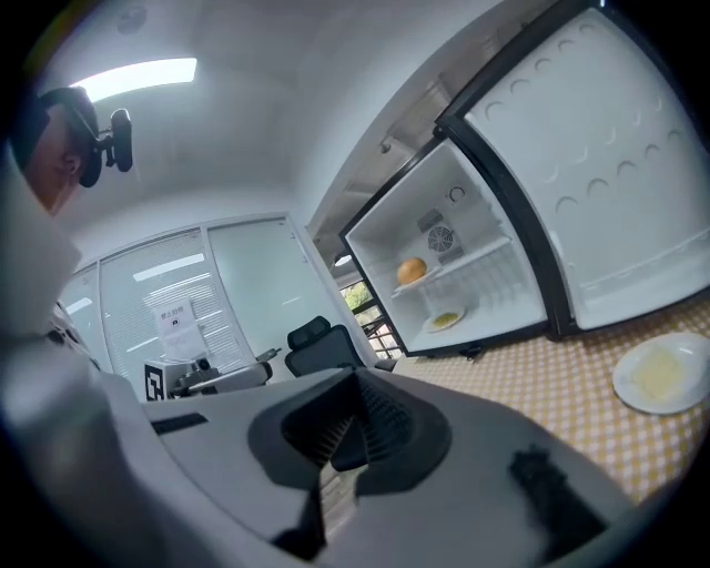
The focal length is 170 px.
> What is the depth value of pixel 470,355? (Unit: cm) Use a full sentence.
Relative to the camera, pixel 470,355 sits at a depth of 34.9 centimeters.
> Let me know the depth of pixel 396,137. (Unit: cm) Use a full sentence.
From where the picture was taken, pixel 396,137 is about 245.4 centimeters away.
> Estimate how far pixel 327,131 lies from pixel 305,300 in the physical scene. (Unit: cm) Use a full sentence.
From pixel 305,300 to pixel 327,131 it is 172.3 centimeters.
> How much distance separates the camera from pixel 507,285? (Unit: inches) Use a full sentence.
The distance between the lens and pixel 507,285 is 16.0 inches.
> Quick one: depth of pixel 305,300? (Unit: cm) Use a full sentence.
Pixel 305,300 has a depth from the camera of 162.2 centimeters.
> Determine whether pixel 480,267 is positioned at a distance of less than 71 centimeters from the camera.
Yes
